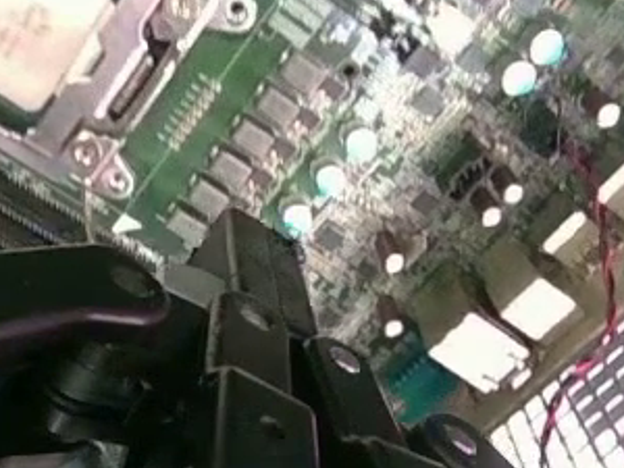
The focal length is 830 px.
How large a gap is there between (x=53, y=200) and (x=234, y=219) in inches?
3.74

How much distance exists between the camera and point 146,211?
232 millimetres

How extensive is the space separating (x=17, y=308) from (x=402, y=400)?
187mm

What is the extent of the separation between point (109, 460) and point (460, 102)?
151 mm

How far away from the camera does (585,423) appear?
20.7 centimetres

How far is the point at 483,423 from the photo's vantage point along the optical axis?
0.23 meters

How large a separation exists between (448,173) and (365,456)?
14.5 cm

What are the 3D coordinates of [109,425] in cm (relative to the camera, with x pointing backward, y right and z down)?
(-10.6, -2.7, 2.6)

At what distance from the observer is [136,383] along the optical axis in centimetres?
10.7

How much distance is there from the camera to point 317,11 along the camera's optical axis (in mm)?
212

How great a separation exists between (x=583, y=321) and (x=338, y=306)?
68 millimetres

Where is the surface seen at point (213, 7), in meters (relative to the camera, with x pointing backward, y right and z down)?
(-0.206, -0.025, -0.056)

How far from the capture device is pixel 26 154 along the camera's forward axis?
0.22 meters

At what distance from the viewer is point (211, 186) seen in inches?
8.79

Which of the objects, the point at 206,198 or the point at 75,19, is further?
the point at 206,198

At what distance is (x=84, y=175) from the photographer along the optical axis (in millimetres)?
222

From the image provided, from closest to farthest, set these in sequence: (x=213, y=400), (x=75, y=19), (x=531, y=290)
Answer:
(x=213, y=400) < (x=75, y=19) < (x=531, y=290)

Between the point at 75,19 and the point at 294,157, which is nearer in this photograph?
the point at 75,19

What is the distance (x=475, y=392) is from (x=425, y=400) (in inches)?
0.73

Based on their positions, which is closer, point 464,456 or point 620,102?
point 464,456

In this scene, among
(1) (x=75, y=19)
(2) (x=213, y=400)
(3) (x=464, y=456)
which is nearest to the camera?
(2) (x=213, y=400)

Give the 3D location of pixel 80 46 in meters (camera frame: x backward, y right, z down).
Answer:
(-0.203, -0.058, -0.047)

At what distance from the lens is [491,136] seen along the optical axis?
0.23 m
